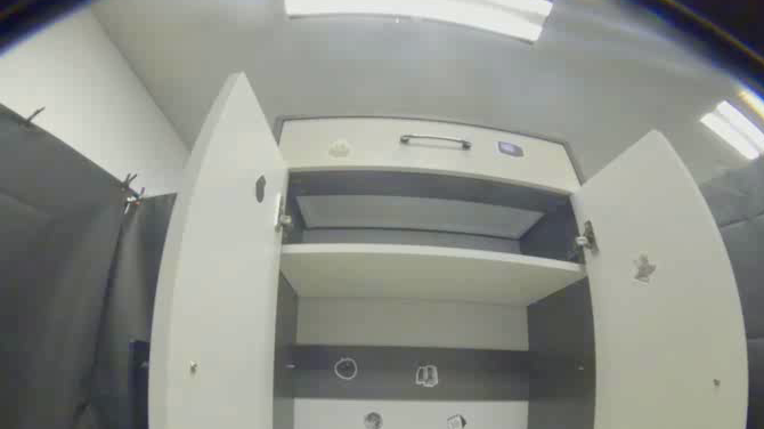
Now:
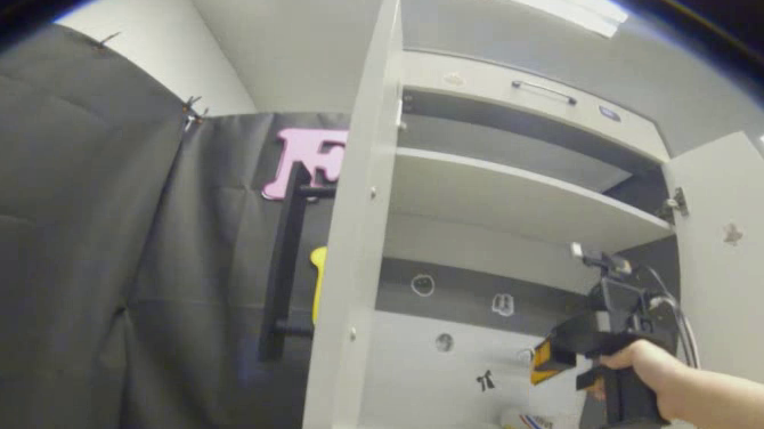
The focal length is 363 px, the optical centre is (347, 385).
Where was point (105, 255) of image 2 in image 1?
[61, 353]
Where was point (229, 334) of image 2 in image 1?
hidden
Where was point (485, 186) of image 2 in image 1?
[380, 267]
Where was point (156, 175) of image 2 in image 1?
[101, 268]
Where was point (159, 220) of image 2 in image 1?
[108, 314]
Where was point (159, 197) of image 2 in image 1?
[105, 290]
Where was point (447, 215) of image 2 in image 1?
[358, 294]
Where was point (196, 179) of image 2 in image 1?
[137, 271]
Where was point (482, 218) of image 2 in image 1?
[393, 293]
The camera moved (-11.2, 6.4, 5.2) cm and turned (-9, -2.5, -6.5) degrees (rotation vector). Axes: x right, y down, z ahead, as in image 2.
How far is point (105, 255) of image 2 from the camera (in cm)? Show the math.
Match in image 1: (61, 353)
Lens distortion: too large to triangulate
Depth ≈ 70.1 cm
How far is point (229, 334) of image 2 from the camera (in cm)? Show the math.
Match in image 1: hidden, so can't triangulate
Depth ≈ 85.9 cm
